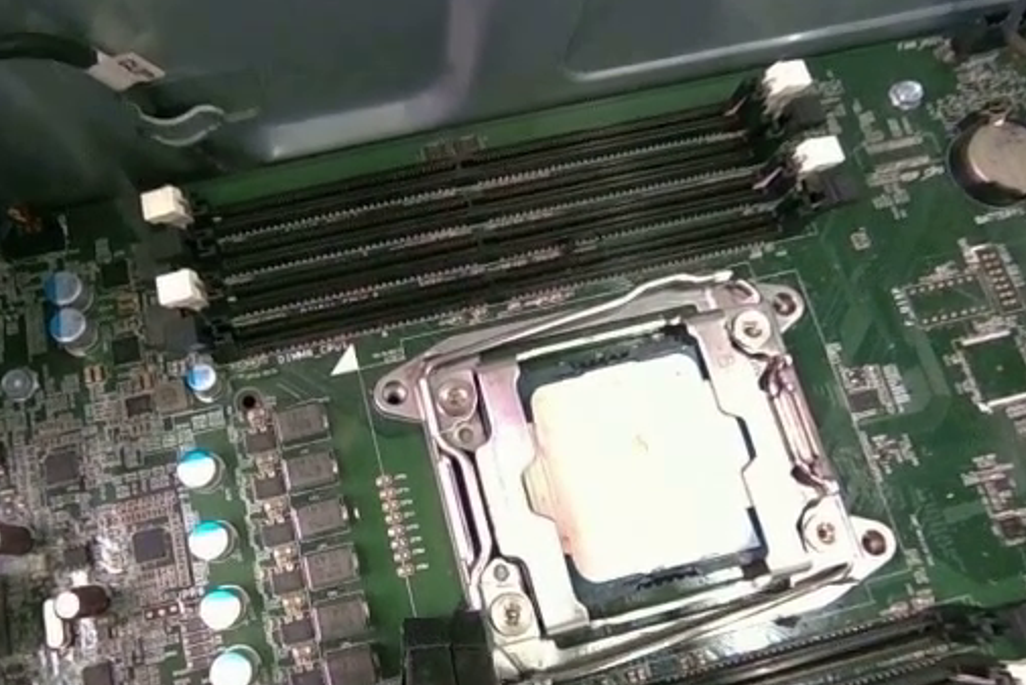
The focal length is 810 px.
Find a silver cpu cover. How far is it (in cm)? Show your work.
Position in the image: (640, 492)
Opposite edges: (449, 525), (813, 424)
Span in pixels = √((813 − 449)² + (525 − 424)²) = 378 px
Physical span ≈ 8.3 cm
Distance = focal length × physical span ÷ span in pixels = 810 × 8.3 ÷ 378 = 17.8 cm
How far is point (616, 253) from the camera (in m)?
0.190
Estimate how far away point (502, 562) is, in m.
0.169
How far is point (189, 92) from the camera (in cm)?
17.1
